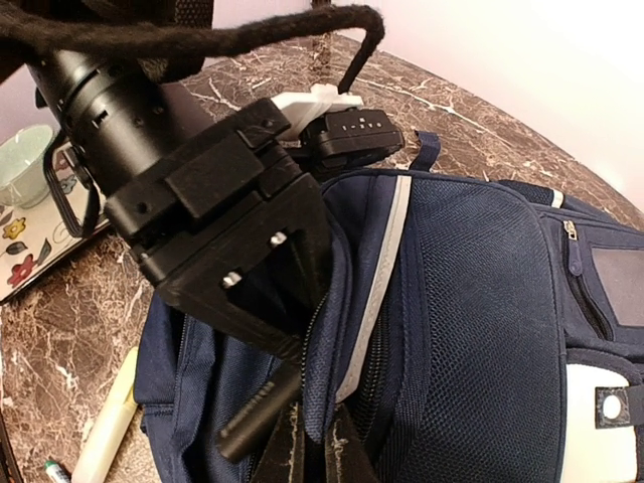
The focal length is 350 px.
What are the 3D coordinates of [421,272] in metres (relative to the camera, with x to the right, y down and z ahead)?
(0.047, 0.013, 0.145)

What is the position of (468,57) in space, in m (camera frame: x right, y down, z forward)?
(0.254, -0.301, 0.468)

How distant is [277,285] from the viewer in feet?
0.442

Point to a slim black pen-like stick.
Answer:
(258, 408)

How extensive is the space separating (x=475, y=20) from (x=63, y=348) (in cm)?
66.1

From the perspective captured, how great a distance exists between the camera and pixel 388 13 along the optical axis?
1.745ft

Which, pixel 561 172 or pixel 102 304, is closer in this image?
pixel 102 304

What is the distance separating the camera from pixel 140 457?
182 mm

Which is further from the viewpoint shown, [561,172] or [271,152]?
[561,172]

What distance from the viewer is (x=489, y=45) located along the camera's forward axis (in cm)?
42.7

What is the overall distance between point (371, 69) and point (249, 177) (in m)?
0.495

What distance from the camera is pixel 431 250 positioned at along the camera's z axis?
0.505ft

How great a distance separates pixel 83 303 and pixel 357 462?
0.285 metres

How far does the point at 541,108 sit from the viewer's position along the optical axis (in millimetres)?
414

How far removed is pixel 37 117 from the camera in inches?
15.46

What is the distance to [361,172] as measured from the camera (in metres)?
0.180

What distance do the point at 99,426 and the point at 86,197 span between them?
0.243 metres
